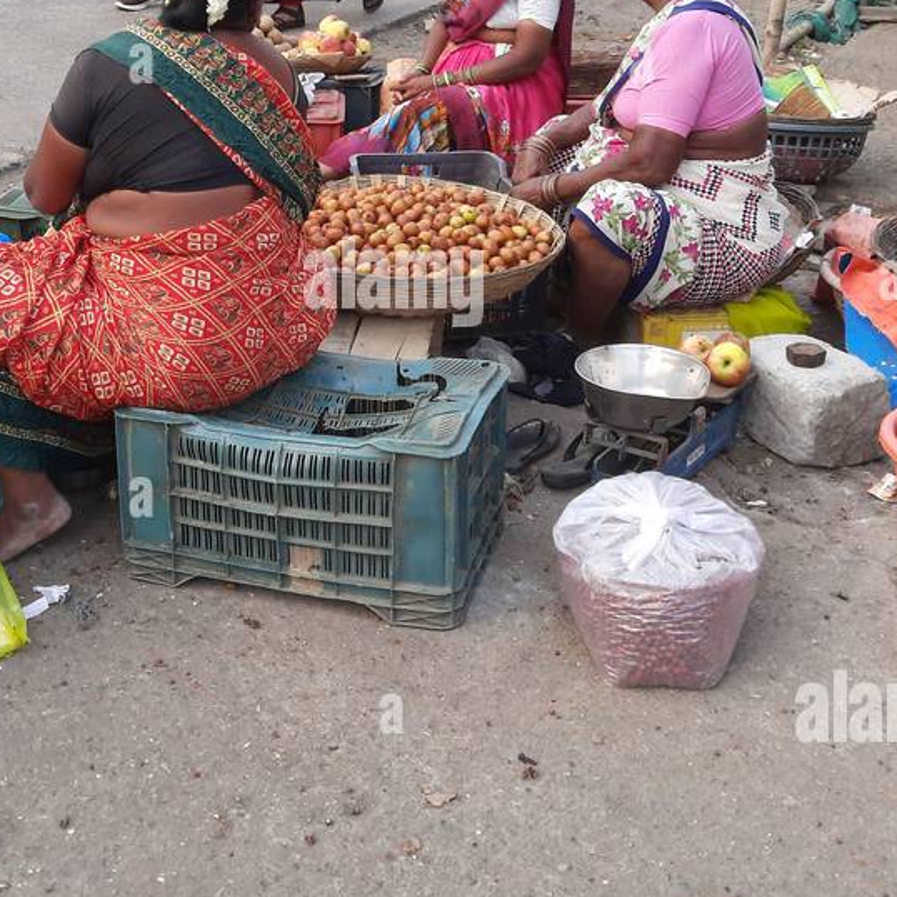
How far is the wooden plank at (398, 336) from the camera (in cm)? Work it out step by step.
Endpoints: (336, 330), (446, 331)
Real span ~ 26.1 cm
Apparent span = sqrt((446 - 336)**2 + (331 - 330)**2) = 110 px
Focal length ~ 1460 px
Distance = focal length * real span / apparent span = 1460 * 26.1 / 110 = 346.4 cm
